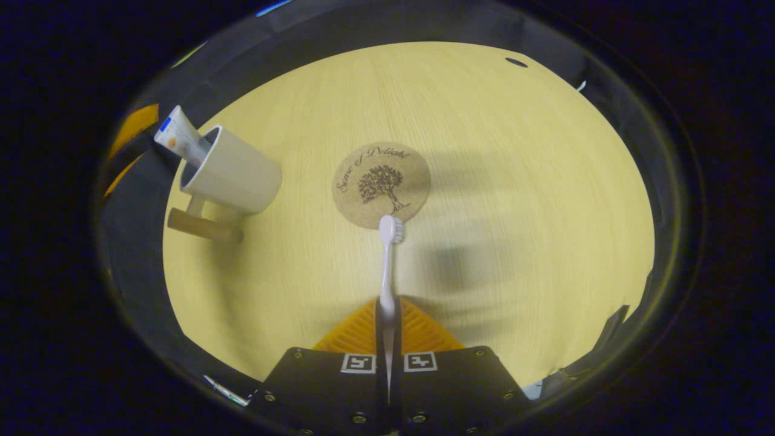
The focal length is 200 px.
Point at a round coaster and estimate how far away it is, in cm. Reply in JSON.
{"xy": [380, 186], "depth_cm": 17.9}
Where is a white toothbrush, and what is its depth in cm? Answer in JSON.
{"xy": [391, 226], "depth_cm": 15.8}
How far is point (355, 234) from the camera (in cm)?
17.5
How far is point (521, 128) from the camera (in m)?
0.17
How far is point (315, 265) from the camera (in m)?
0.17
